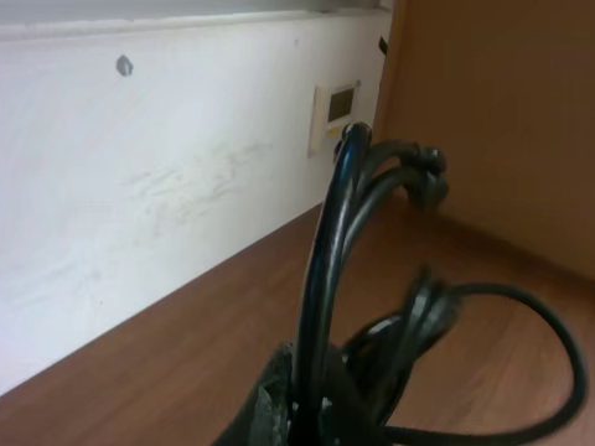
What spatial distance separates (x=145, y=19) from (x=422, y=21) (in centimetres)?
55.9

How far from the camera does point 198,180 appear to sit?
1.844ft

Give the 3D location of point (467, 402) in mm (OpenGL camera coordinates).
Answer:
(216, -227, -498)

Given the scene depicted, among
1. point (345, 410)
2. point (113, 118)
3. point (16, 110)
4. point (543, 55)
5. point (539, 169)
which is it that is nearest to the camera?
point (345, 410)

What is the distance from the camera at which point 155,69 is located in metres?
0.444

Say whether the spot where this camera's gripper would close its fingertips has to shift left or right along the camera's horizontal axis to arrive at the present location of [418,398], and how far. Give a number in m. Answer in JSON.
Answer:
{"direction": "right", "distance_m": 0.149}

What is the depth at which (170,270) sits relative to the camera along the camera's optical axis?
1.943ft

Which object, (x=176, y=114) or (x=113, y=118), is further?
(x=176, y=114)

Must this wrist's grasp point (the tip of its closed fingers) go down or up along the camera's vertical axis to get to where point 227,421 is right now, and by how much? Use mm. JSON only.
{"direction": "down", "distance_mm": 191}

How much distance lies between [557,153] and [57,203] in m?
0.772

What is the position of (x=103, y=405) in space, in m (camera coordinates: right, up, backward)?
(-0.220, -0.207, -0.461)

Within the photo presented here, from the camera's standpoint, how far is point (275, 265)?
27.01 inches

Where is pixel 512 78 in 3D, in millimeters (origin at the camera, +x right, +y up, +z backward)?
(386, 259, -702)

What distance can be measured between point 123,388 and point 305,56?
527 millimetres

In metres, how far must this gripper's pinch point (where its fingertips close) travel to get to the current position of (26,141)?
0.391

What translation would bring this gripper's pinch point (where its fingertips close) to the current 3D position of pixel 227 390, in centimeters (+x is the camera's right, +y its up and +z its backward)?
(-8.7, -16.9, -39.3)

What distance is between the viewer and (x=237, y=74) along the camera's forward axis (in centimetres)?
53.8

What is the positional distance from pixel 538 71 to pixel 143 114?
0.640 m

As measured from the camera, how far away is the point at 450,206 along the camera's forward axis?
0.871m

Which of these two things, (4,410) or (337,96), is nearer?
(4,410)

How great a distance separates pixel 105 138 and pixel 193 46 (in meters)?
0.146

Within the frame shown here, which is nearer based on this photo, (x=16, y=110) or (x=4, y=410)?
(x=16, y=110)

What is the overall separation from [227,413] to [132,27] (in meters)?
0.428

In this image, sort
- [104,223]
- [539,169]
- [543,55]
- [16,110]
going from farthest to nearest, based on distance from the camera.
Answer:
1. [539,169]
2. [543,55]
3. [104,223]
4. [16,110]

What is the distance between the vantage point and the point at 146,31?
42.0 centimetres

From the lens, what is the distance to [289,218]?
793mm

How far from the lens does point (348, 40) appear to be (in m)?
0.700
